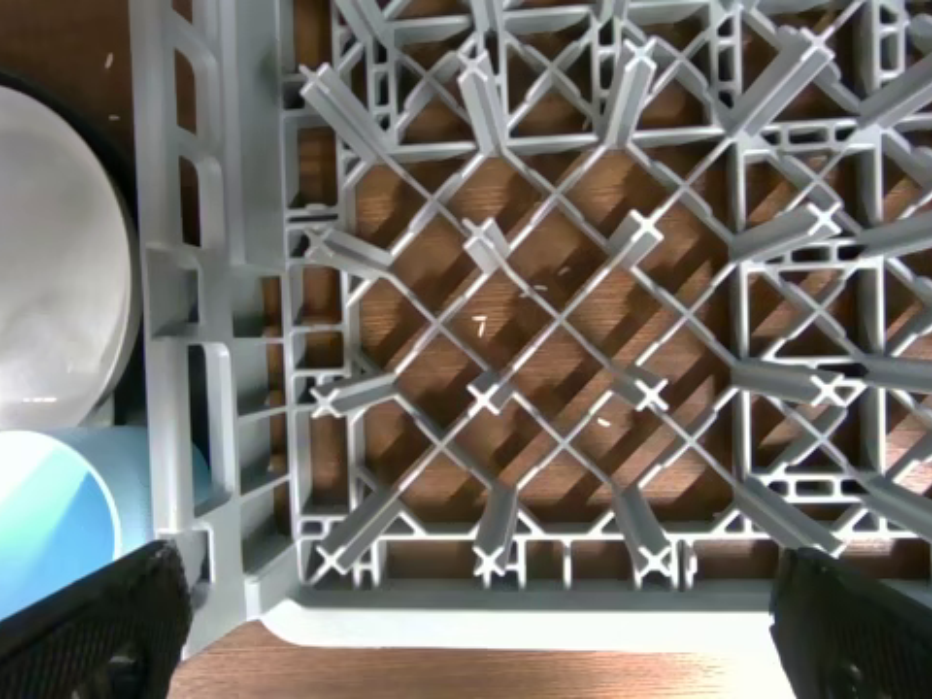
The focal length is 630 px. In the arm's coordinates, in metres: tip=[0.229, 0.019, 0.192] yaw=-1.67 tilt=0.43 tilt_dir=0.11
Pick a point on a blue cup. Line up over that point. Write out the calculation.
Blue cup: pixel (24, 534)
Going straight down, the gripper lands at: (526, 419)
Offset right in the picture ~ -0.209 m
Offset up in the picture ~ -0.046 m
Picture right, in the arm's axes = (cos(yaw), sin(yaw)) = (cos(-1.67), sin(-1.67)) = (-0.099, -0.995)
Picture up, in the arm's axes = (-sin(yaw), cos(yaw)) = (0.995, -0.099)
Move = offset right * picture right + offset up * picture up = -0.209 * (-0.099, -0.995) + (-0.046) * (0.995, -0.099) = (-0.025, 0.213) m
New position = tip + move = (0.229, 0.019) + (-0.025, 0.213) = (0.204, 0.232) m
Length of the move = sqrt((-0.025)**2 + 0.213**2) = 0.214 m
Already lined up (within 0.02 m)? 0.214 >= 0.02, so no
